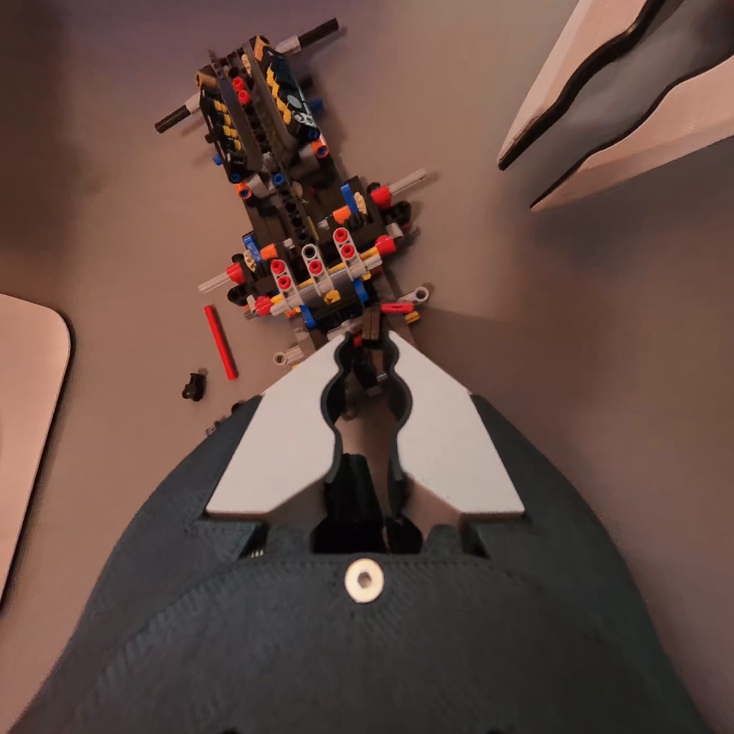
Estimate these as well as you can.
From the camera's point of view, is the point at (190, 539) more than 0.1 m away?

no

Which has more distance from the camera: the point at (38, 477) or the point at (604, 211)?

the point at (38, 477)

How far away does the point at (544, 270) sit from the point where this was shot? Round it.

0.15 m

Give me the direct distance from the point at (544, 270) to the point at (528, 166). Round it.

0.05 m

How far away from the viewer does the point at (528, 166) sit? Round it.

0.15 m

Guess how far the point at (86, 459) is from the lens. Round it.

0.20 m

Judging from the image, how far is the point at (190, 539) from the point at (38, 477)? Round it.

0.25 m

